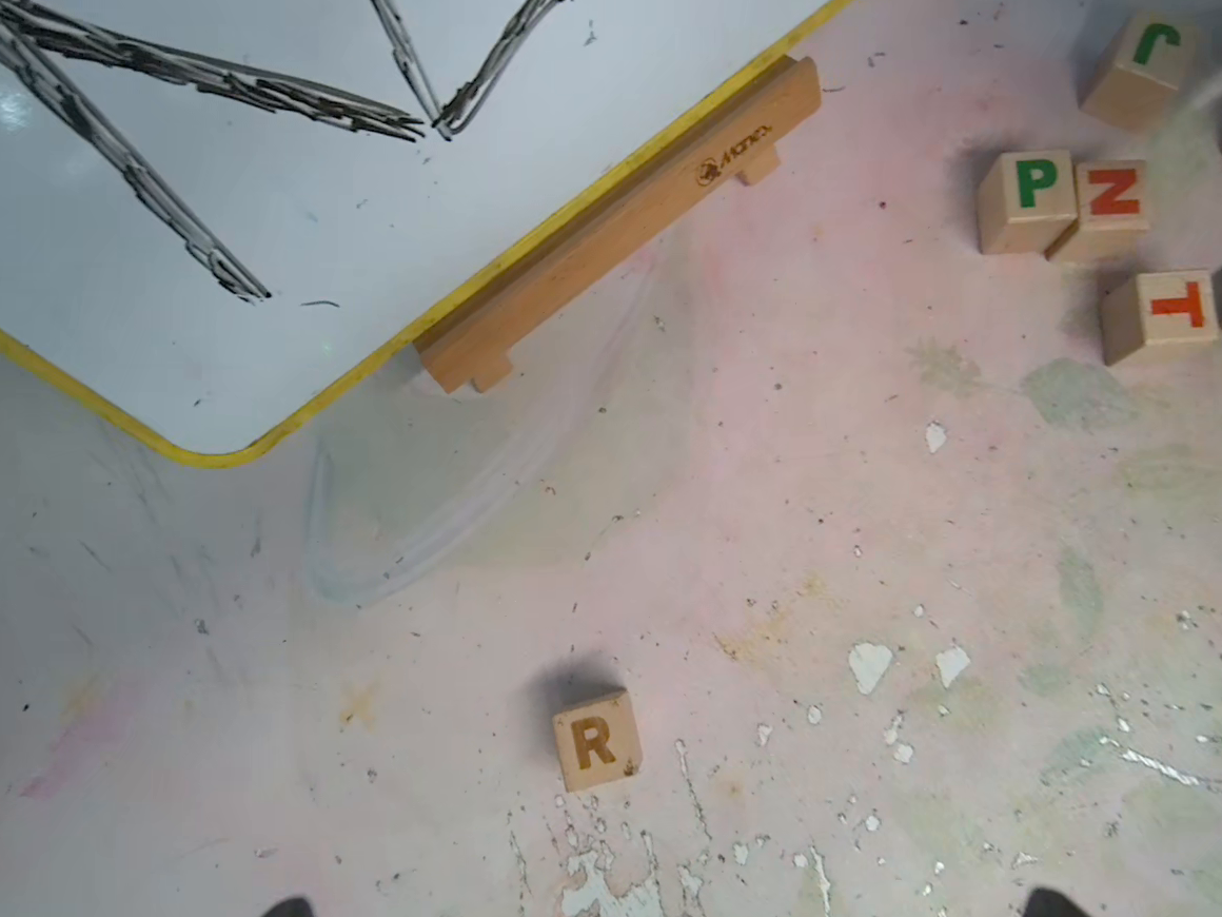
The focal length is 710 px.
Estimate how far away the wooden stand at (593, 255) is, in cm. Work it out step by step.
Real size ≈ 18.8 cm
Edges: (434, 378), (818, 83)
Size in the image = √((818 − 434)² + (378 − 83)²) = 484 px
Depth = focal length × real size ÷ size in the image = 710 × 18.8 ÷ 484 = 27.6 cm
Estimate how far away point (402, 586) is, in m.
0.33
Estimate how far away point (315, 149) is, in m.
0.23
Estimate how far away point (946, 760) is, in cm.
30.3
